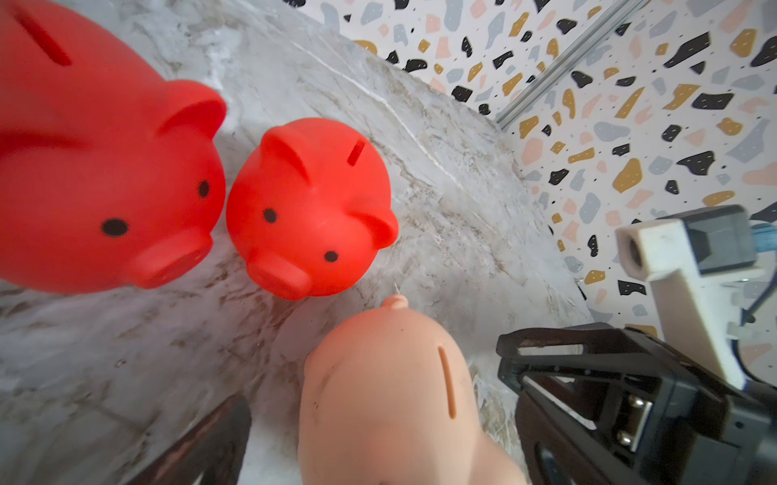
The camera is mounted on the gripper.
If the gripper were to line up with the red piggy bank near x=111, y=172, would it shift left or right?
For the red piggy bank near x=111, y=172, it's left.
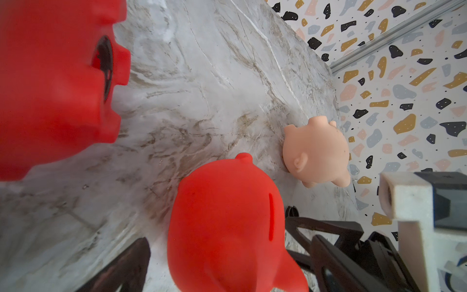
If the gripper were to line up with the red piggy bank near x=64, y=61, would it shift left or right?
For the red piggy bank near x=64, y=61, it's left.
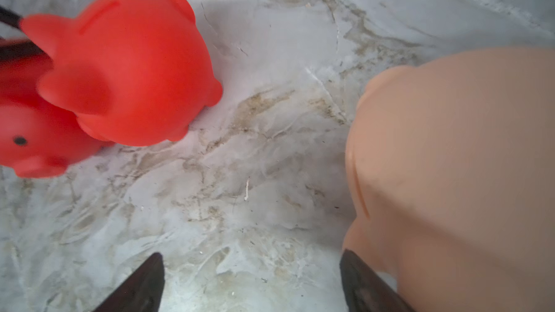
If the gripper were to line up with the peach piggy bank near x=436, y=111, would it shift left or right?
For the peach piggy bank near x=436, y=111, it's right.
